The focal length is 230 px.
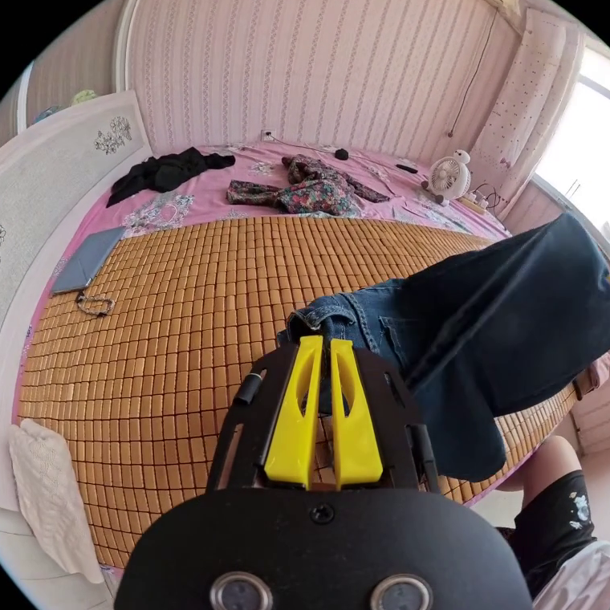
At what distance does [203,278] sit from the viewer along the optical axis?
0.540m

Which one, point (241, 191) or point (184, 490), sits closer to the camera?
point (184, 490)

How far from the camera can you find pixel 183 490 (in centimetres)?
25.6

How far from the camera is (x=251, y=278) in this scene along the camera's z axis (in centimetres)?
54.5

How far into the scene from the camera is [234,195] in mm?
800

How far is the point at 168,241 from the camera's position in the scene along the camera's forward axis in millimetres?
638

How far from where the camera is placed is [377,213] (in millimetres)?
846

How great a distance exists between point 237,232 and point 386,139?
5.602 ft

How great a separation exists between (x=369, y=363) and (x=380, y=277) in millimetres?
546

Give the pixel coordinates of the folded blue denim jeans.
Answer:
(490, 319)

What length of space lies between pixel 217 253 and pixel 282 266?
19.2 cm

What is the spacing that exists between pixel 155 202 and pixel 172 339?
73.9 centimetres

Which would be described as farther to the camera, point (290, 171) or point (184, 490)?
point (290, 171)

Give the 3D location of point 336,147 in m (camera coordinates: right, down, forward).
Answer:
(0.208, -1.226, 1.519)

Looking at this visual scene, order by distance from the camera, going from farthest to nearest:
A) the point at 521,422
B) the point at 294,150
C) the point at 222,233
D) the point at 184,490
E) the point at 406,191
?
1. the point at 294,150
2. the point at 406,191
3. the point at 222,233
4. the point at 521,422
5. the point at 184,490

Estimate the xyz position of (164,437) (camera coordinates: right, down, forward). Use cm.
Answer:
(-25.0, 21.6, 30.6)

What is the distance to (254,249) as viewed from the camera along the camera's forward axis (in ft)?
2.041

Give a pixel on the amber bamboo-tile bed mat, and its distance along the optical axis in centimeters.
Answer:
(166, 345), 42.1 centimeters

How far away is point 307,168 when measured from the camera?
0.844 metres
